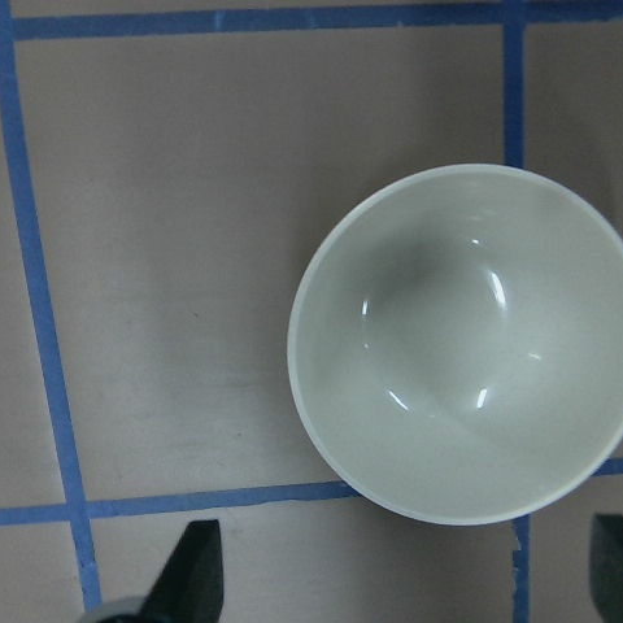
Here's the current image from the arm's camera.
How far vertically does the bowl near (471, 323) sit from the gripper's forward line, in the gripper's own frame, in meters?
up by 0.035
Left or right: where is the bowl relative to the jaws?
right
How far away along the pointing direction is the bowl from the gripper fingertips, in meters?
0.157
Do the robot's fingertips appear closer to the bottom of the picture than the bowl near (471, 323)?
yes
